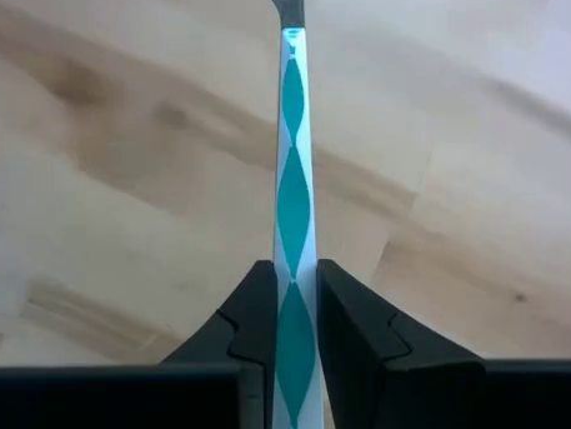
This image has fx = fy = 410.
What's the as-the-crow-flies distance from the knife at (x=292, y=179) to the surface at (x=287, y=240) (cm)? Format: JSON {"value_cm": 1.6}
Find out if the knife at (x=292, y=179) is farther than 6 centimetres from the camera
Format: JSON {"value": true}
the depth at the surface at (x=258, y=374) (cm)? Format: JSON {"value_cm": 5.1}
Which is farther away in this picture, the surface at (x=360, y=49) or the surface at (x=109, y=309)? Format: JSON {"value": "surface at (x=360, y=49)"}
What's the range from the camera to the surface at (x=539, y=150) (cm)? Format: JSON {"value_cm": 20.3}
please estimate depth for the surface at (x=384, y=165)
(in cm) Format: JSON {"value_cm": 19.0}
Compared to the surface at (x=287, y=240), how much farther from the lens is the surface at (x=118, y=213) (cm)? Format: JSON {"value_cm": 6.9}
